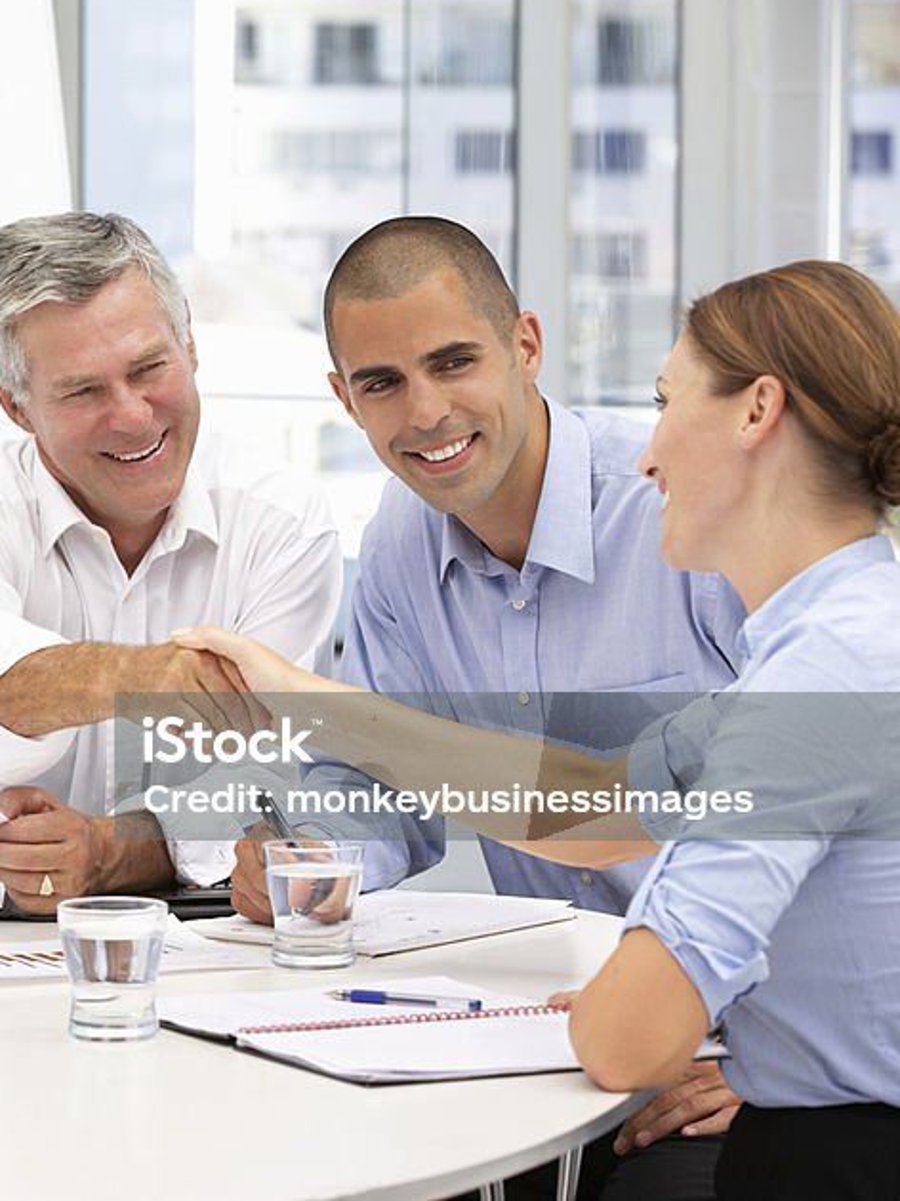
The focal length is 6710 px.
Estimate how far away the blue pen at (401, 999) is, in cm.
448.2
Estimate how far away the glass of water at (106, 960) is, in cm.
440.2
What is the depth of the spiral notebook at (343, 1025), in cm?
439.8
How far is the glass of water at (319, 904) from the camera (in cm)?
461.5
